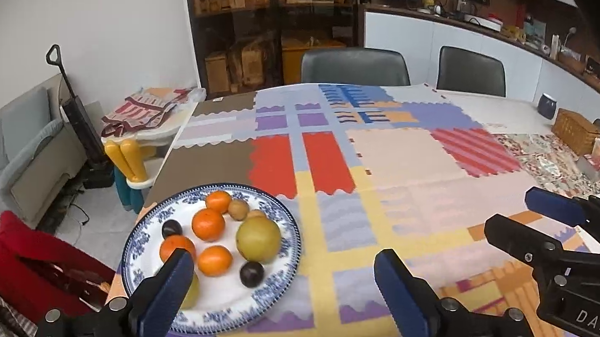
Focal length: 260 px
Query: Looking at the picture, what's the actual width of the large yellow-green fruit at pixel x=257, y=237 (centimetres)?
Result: Probably around 4.5cm.
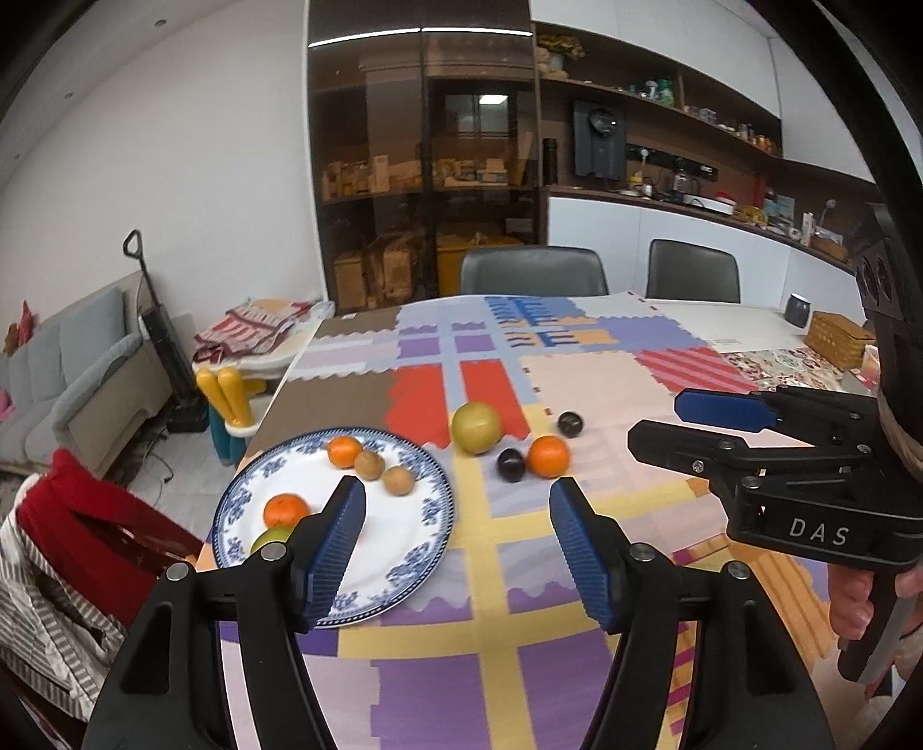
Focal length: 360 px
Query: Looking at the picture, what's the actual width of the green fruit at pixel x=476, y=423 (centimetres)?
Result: Probably around 4.8cm.
